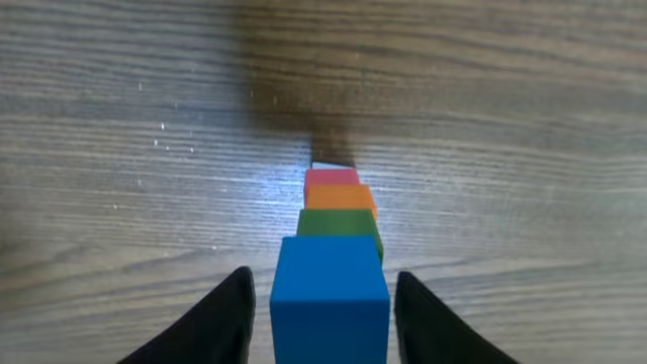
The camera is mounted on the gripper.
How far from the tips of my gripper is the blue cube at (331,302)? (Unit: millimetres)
25
